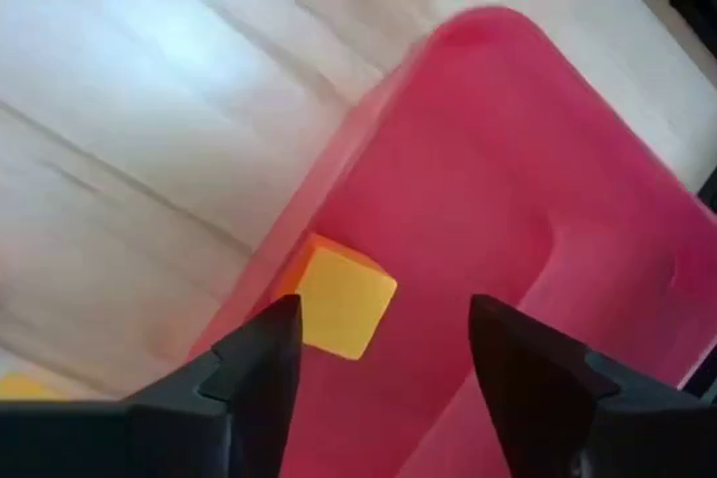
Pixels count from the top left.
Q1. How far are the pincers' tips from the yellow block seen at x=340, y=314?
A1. 30 millimetres

